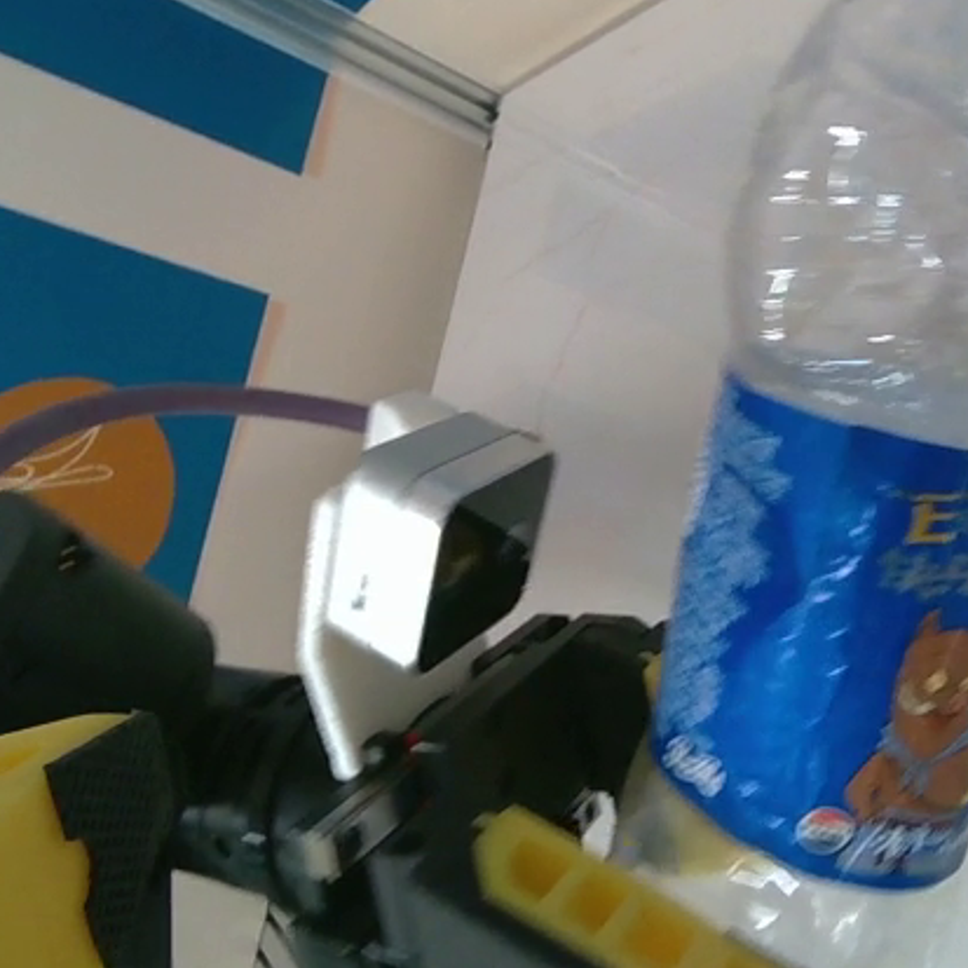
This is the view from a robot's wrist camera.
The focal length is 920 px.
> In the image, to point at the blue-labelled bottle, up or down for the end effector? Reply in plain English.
Camera frame says up.
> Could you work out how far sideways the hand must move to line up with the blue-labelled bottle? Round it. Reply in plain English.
5 cm to the right or so.
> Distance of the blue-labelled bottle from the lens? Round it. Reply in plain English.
I'd estimate 14 cm.
